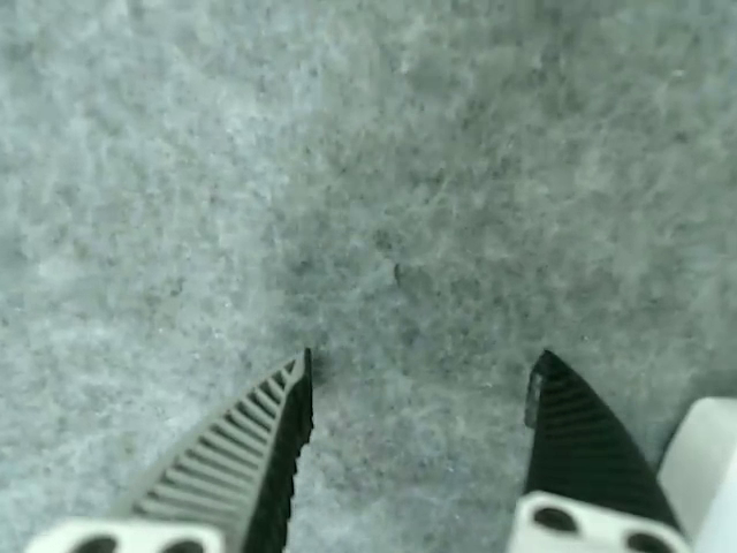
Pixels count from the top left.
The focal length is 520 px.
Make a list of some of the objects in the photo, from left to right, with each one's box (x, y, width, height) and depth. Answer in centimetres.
1. white plastic object: [507, 492, 183, 61], 7.5 cm
2. white plastic object: [659, 397, 78, 156], 12.3 cm

